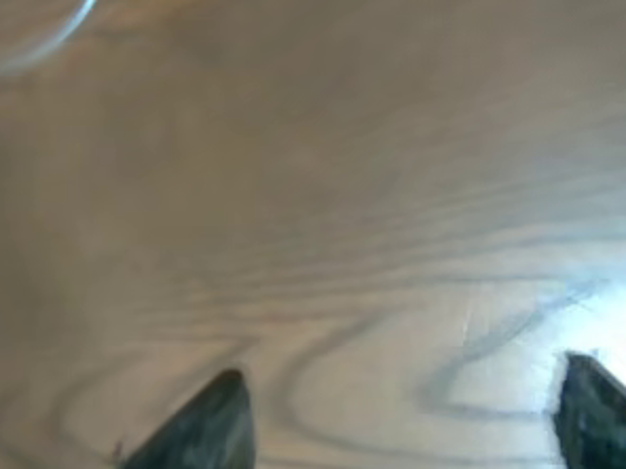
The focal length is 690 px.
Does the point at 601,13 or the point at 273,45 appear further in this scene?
the point at 273,45

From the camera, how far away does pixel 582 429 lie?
0.269 feet

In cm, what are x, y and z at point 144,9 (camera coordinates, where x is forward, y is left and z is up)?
(37.0, 8.9, 12.1)

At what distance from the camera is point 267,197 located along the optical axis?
1.163 ft

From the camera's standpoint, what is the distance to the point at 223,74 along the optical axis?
351 millimetres

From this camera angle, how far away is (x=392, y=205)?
1.033 feet

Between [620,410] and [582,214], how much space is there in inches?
8.10

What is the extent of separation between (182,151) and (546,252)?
0.664ft

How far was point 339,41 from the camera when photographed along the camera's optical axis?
0.309 m

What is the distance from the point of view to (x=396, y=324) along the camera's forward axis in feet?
1.084

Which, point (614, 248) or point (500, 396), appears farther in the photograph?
point (500, 396)

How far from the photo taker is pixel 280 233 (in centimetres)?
35.6

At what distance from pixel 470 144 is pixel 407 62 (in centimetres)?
4.6

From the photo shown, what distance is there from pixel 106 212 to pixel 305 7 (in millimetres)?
187

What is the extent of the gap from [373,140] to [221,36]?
3.89 inches

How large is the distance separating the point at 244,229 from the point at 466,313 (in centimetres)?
12.7

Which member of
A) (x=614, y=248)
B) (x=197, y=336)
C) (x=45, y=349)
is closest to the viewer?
(x=614, y=248)

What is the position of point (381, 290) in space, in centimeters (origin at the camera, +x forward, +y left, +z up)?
(33.0, -3.4, -2.6)

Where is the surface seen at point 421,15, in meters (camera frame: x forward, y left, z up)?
(0.283, -0.047, 0.093)

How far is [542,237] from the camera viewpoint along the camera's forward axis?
0.279m

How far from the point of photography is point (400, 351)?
33.3cm

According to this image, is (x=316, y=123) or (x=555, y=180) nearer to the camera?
(x=555, y=180)

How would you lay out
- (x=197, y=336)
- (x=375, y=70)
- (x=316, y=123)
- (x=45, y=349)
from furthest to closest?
(x=45, y=349) > (x=197, y=336) > (x=316, y=123) > (x=375, y=70)
